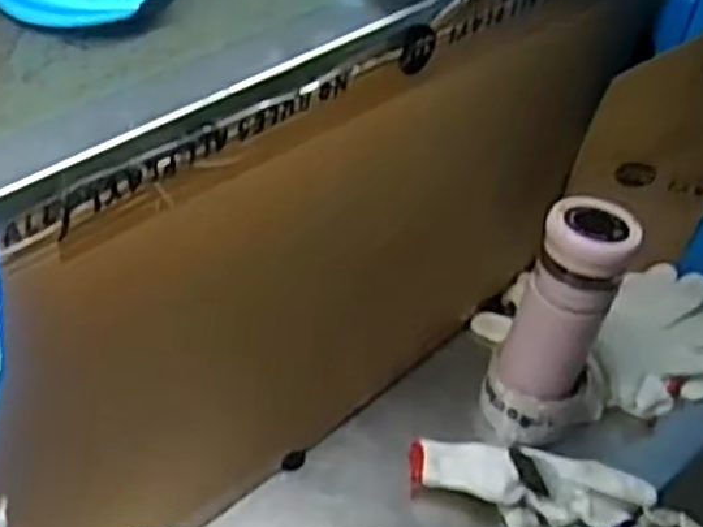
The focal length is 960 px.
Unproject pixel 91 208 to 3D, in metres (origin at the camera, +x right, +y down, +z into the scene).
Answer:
(-0.135, -0.028, 0.488)

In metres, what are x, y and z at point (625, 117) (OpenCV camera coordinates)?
(0.236, -0.131, 0.904)

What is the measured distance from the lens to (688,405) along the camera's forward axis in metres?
1.01

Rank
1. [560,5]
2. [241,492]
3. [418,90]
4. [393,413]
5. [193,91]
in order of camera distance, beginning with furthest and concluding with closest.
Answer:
[393,413]
[241,492]
[560,5]
[418,90]
[193,91]

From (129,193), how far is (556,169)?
55.2 cm

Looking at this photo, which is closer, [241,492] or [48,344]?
[48,344]

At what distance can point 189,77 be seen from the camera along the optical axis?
53.7cm

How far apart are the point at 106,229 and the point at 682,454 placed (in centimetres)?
63.7

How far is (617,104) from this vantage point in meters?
0.88

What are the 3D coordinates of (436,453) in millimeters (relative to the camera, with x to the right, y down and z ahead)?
(70, 165, 885)

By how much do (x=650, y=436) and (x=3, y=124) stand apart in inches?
27.79

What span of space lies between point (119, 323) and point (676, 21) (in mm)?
595

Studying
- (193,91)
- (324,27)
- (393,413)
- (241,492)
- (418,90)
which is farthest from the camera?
(393,413)

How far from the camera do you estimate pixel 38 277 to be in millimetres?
604

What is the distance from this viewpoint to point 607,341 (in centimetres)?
97.1

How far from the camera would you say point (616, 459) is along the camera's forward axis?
0.96 meters

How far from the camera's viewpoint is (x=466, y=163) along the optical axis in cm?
80.5

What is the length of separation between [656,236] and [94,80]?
2.176ft

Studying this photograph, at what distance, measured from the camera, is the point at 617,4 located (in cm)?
81.6

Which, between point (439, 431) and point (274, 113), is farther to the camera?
point (439, 431)

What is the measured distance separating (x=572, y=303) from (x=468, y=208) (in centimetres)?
11.4

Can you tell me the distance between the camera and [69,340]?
0.63 metres

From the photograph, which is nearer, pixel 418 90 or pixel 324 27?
pixel 324 27
